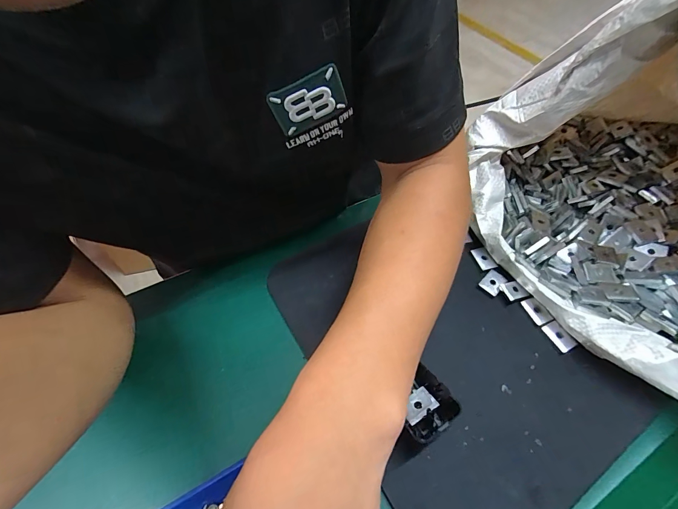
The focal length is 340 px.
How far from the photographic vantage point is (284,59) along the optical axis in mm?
187

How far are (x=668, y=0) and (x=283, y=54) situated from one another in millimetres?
285

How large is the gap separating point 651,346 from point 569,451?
11.5cm

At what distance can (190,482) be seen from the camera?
26.1 cm

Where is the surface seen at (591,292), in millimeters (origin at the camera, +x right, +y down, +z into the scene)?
(243, 36, 324)

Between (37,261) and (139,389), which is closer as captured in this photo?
(37,261)

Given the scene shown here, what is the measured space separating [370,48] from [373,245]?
0.392 ft

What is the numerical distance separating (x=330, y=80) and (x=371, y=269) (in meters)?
0.116

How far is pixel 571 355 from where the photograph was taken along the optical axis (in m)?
0.314

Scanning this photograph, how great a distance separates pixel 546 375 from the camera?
0.993 ft

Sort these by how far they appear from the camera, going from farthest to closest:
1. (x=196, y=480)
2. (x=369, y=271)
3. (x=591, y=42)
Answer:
(x=591, y=42), (x=196, y=480), (x=369, y=271)

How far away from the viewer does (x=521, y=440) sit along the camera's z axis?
27.2cm

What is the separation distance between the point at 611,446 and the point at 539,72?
343 mm

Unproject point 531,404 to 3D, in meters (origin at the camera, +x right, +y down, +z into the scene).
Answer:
(0.163, 0.127, 0.286)

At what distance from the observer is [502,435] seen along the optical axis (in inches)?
10.84

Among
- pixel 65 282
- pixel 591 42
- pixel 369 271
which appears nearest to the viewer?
pixel 369 271

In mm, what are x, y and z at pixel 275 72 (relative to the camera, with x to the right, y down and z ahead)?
(-36, -102, 190)

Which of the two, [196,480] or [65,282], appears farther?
[196,480]

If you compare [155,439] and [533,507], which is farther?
[155,439]

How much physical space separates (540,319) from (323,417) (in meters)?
0.268

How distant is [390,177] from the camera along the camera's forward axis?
0.871 ft

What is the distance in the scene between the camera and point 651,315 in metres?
0.317

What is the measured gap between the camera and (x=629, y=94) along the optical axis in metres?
0.428
